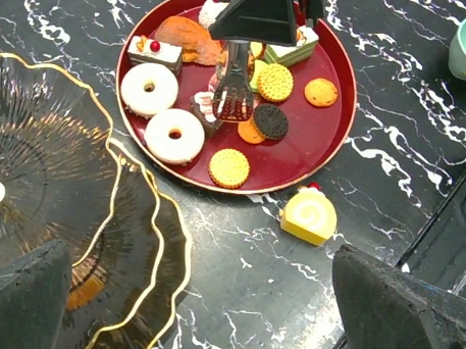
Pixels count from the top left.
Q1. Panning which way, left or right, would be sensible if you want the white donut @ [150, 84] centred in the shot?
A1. left

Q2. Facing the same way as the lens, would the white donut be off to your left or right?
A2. left

